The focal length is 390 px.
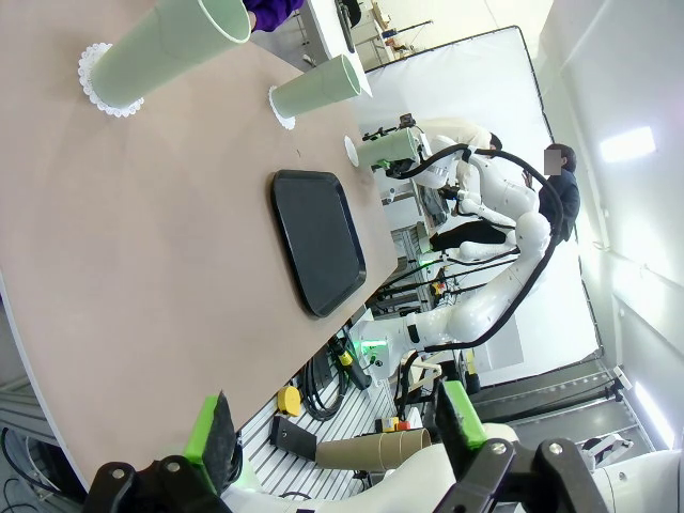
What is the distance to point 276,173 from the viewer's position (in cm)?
64.1

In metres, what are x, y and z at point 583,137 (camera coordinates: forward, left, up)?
(3.964, -3.080, 1.592)

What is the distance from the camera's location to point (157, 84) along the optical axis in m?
0.321

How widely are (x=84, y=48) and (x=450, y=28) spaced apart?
4875mm

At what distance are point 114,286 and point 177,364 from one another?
0.102 meters

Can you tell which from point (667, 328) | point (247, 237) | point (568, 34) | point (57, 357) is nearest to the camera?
point (57, 357)

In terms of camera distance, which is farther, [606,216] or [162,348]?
[606,216]

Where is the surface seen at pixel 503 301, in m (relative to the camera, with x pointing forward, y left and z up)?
(1.005, -0.467, -0.101)

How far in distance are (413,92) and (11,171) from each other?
3780 millimetres

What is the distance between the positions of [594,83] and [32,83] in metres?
4.778

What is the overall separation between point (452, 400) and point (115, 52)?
1.252ft

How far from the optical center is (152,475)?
89mm

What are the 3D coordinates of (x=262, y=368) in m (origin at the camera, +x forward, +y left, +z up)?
(0.493, 0.096, -0.135)

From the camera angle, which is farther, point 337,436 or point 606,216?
point 606,216

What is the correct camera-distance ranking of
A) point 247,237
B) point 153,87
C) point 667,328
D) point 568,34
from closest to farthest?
point 153,87 → point 247,237 → point 667,328 → point 568,34

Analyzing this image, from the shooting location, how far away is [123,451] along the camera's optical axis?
0.263 metres

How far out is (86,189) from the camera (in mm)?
291

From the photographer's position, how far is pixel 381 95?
3553mm

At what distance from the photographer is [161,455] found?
0.299 m

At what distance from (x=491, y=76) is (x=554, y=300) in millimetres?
2297

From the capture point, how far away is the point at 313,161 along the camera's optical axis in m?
0.847

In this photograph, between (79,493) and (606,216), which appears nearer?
(79,493)

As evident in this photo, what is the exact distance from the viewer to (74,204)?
0.276 meters
